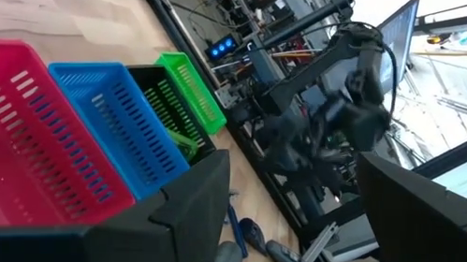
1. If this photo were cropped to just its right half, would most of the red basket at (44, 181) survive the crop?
no
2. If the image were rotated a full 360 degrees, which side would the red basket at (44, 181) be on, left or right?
left
